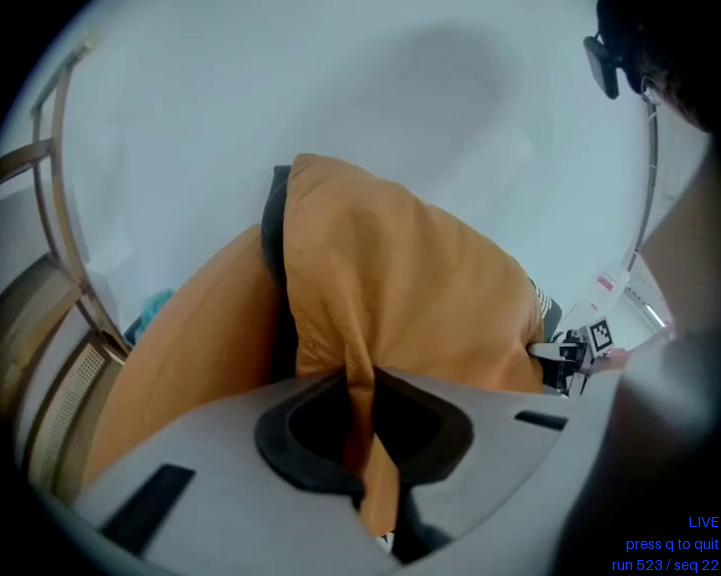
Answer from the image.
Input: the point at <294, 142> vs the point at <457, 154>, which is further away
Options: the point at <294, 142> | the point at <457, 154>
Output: the point at <457, 154>
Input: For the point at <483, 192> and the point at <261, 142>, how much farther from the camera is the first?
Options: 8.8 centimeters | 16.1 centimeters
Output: 8.8 centimeters
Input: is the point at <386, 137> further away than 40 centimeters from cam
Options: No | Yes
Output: No
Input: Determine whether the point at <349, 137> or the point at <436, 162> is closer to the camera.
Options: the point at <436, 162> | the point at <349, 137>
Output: the point at <349, 137>
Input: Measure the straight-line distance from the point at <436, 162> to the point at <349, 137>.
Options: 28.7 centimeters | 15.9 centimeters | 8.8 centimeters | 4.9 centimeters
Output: 15.9 centimeters
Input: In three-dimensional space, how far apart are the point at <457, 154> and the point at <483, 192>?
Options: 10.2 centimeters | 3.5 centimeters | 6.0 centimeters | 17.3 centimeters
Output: 10.2 centimeters
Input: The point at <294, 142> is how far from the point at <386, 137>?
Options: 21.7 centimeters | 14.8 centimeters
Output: 14.8 centimeters
